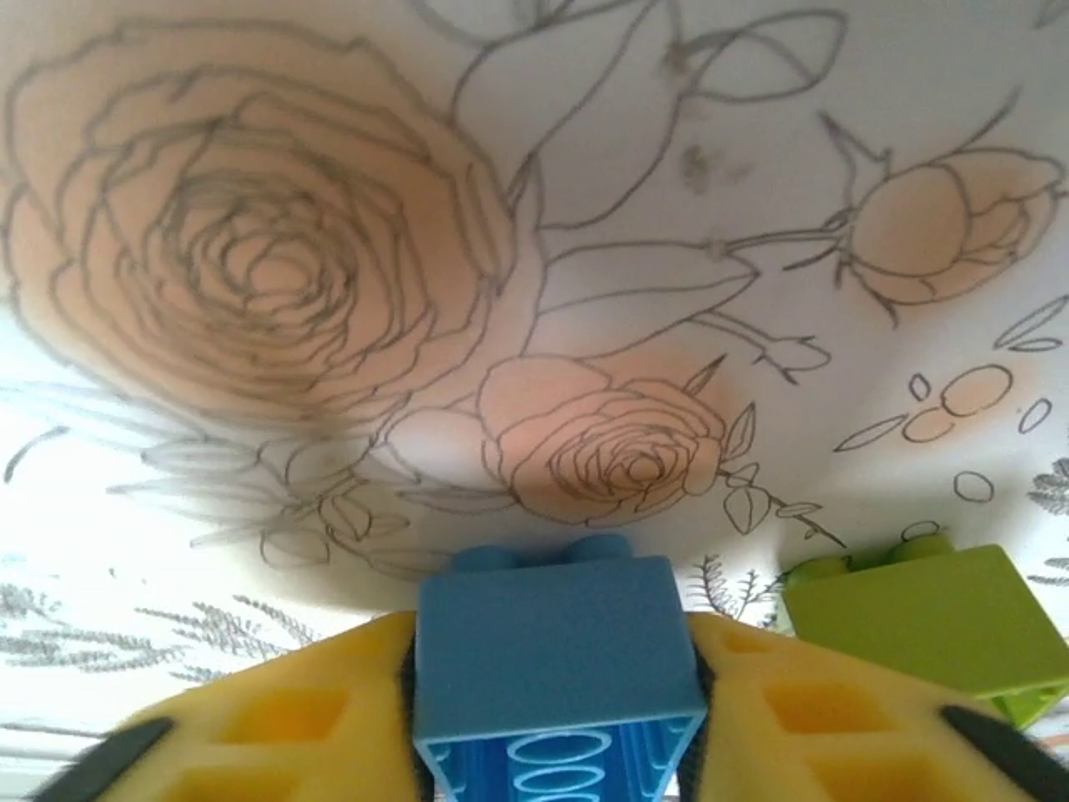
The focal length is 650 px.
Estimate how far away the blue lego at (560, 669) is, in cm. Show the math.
Physical size ≈ 3.1 cm
Opposite edges: (416, 669), (699, 669)
Size in pixels = 699 − 416 = 283 px
Distance = focal length × physical size / size in pixels = 650 × 3.1 / 283 = 7.1 cm
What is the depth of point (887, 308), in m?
0.06
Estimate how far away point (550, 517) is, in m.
0.08
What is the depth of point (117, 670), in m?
0.10
